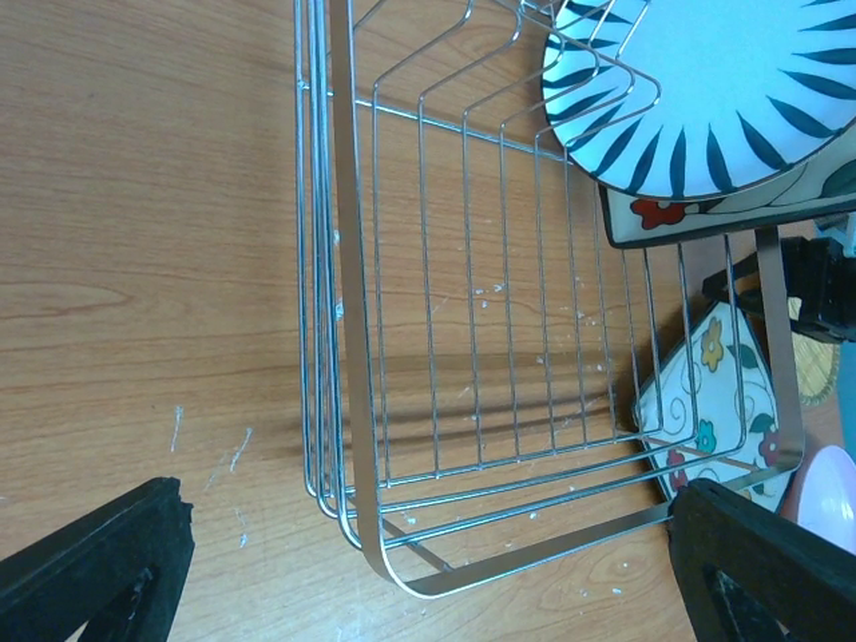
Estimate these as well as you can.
### What horizontal direction, left or right, takes the rack near (474, 451) to the yellow flower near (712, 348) in this picture?
Options: right | left
right

### Which way, right or left, should the striped plate near (756, 76) be shifted to be centred horizontally in the image?
Options: right | left
left

### gripper needs to close in on the striped plate near (756, 76) — up or down in the frame?
Options: down | up
up

